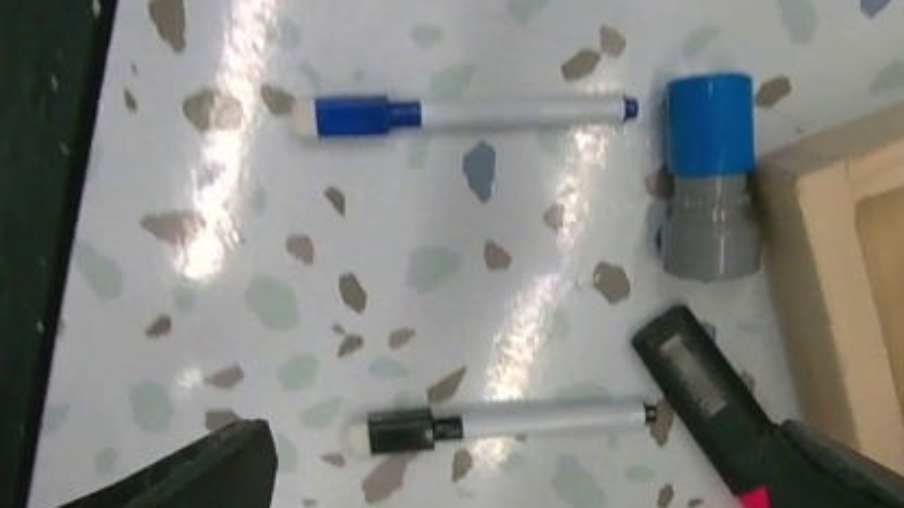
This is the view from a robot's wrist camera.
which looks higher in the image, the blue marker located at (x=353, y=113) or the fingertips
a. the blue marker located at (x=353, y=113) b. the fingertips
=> a
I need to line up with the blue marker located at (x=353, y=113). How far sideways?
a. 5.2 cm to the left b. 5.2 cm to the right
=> a
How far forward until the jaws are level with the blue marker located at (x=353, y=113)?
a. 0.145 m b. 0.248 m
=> a
